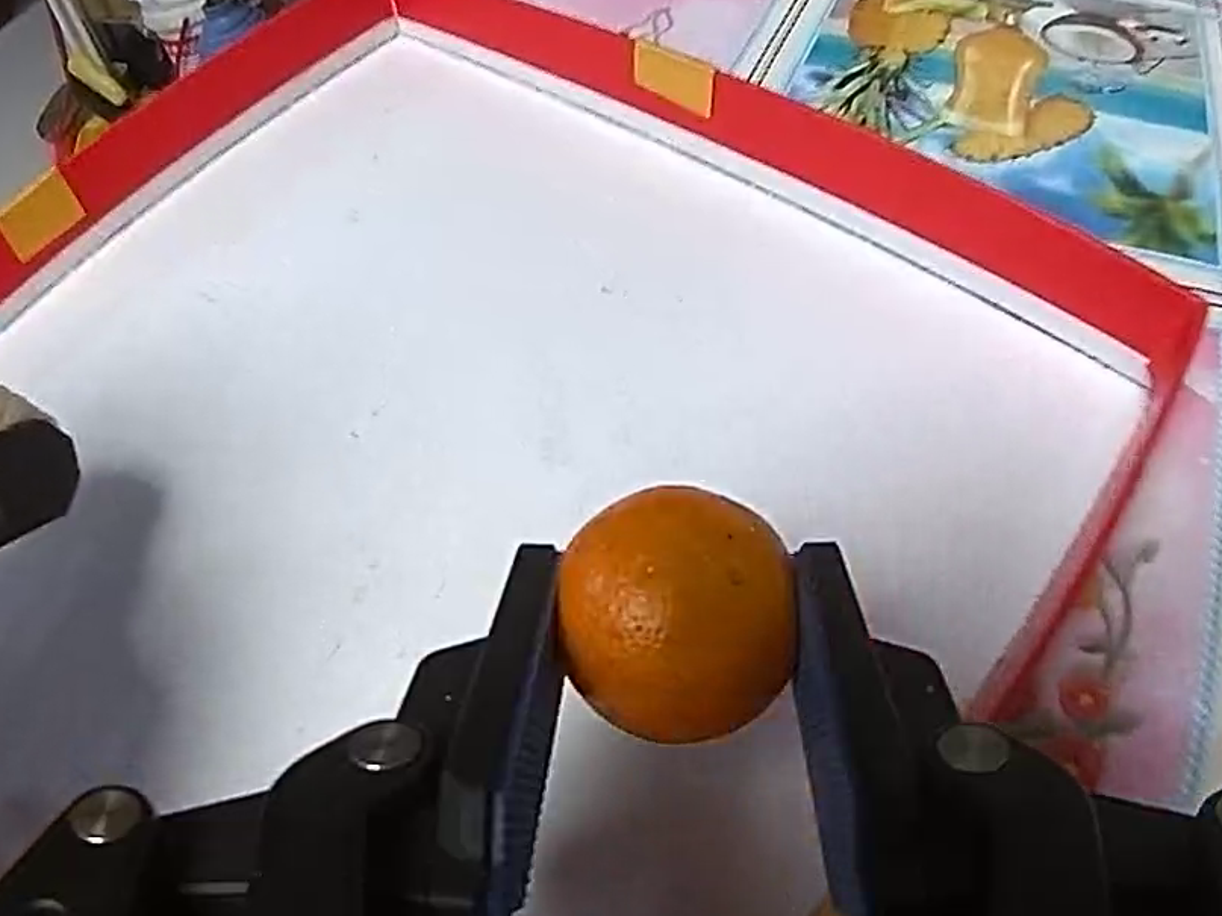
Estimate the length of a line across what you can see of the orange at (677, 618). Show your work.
True size ~ 3.1 cm
Opposite edges: (677, 486), (677, 745)
Apparent size = 745 - 486 = 259 px
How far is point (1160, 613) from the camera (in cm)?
13.9
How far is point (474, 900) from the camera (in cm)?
6.3
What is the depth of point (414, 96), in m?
0.254
